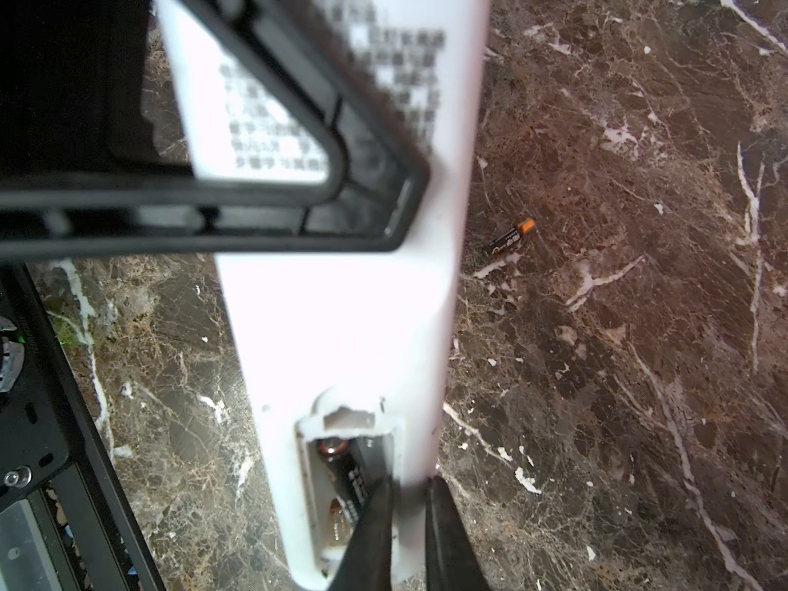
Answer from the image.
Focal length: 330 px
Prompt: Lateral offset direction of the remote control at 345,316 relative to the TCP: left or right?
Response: Left

